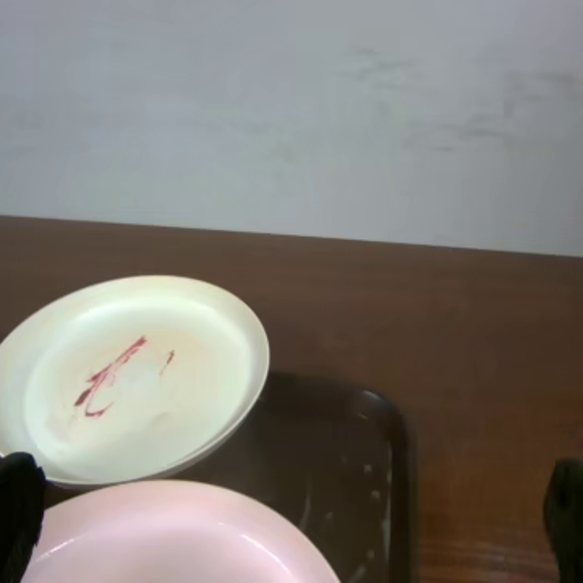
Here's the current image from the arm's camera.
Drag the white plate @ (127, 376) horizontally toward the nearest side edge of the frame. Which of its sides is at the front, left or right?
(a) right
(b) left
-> (b) left
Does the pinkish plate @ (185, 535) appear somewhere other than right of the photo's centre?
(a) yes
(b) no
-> (a) yes
